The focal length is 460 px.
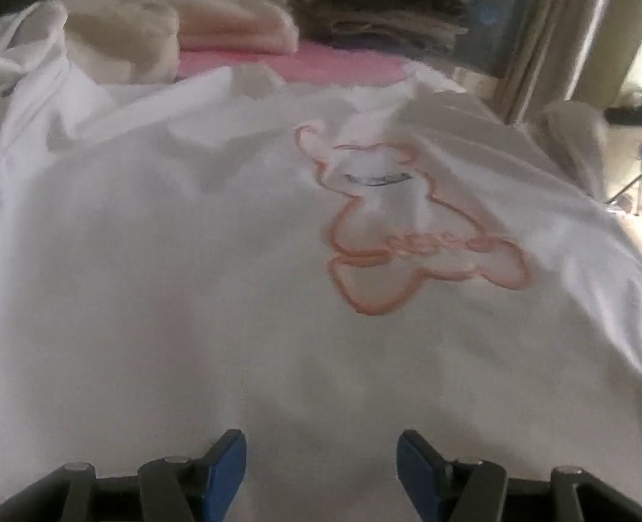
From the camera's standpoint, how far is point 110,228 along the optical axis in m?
0.235

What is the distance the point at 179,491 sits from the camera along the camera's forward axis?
80 mm

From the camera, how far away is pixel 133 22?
1.219 ft

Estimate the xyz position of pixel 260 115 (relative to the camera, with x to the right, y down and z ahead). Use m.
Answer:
(-0.050, -0.123, 0.367)

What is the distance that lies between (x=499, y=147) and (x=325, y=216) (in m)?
0.229

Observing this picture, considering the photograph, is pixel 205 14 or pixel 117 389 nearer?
pixel 117 389

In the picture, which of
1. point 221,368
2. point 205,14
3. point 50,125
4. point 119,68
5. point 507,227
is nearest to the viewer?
point 221,368

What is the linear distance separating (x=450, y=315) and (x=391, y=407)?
7.2 cm

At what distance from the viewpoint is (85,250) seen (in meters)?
0.219

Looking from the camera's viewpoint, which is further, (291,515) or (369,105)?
(369,105)

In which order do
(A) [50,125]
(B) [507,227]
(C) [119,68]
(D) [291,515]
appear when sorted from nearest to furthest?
(D) [291,515] < (A) [50,125] < (B) [507,227] < (C) [119,68]

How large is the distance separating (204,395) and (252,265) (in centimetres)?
8.1

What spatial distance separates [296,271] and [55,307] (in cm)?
12.4

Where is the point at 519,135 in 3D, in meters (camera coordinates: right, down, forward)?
(0.197, -0.133, 0.419)

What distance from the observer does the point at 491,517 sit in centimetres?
6.9

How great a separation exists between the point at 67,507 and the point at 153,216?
0.202m

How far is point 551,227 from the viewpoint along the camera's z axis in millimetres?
337

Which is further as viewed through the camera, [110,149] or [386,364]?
[110,149]

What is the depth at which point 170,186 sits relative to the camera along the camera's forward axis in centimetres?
27.3

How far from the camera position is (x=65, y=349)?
175 mm

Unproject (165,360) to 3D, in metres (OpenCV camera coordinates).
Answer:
(-0.066, 0.041, 0.183)

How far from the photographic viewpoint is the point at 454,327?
0.229 m

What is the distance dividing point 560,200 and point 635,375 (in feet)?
0.651
